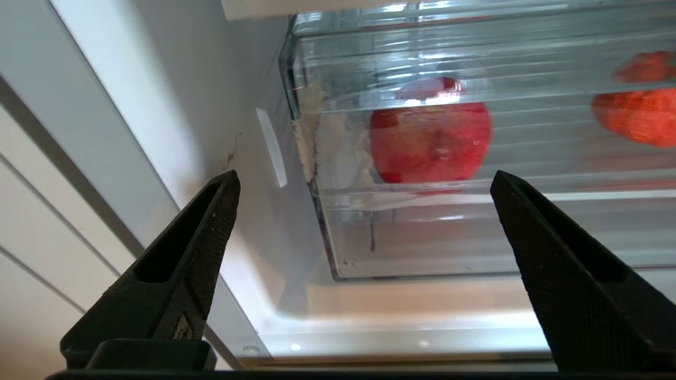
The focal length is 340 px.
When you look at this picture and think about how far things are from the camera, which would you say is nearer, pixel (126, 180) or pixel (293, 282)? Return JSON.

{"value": "pixel (126, 180)"}

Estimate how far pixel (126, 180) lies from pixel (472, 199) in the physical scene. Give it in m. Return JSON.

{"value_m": 0.184}

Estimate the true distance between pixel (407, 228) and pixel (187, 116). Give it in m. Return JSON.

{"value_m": 0.150}

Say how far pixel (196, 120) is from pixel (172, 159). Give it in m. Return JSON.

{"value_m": 0.015}

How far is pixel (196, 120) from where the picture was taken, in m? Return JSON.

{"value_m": 0.110}

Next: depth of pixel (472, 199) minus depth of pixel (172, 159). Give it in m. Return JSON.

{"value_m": 0.104}

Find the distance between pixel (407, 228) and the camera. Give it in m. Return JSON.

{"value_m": 0.216}

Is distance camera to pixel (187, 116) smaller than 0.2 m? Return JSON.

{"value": true}

